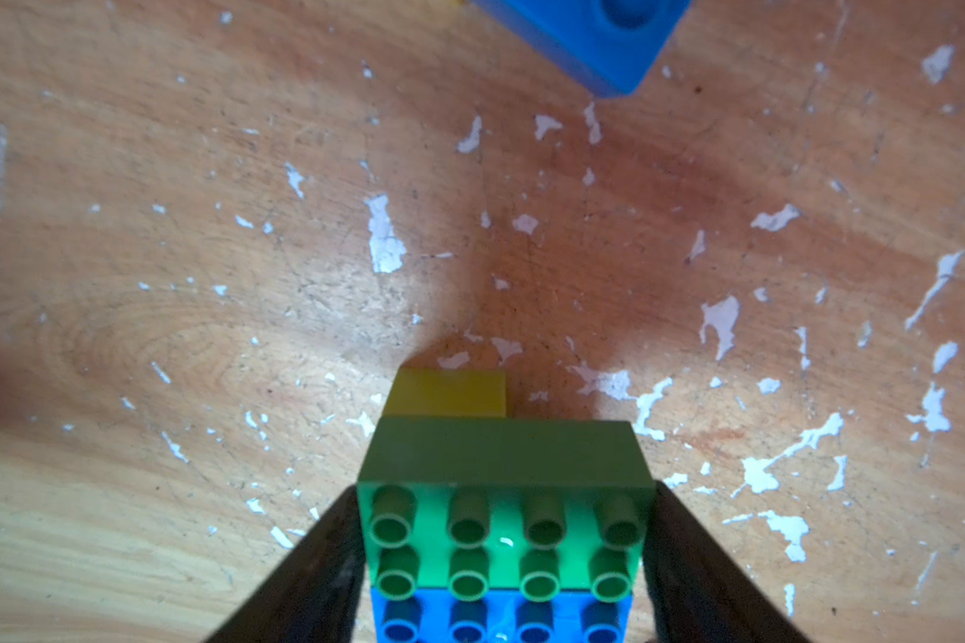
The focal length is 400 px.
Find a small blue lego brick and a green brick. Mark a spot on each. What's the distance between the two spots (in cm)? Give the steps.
Small blue lego brick: pixel (433, 617), depth ≈ 9.5 cm
Green brick: pixel (481, 470), depth ≈ 8.6 cm
Offset in the image plane ≈ 3.8 cm
Depth offset = 9.5 - 8.6 = 0.9 cm
Straight-line distance = sqrt(offset in the image plane^2 + depth offset^2) = sqrt(3.8^2 + 0.9^2) = 3.9 cm
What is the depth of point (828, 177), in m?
0.102
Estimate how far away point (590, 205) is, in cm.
10.4
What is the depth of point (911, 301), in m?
0.114
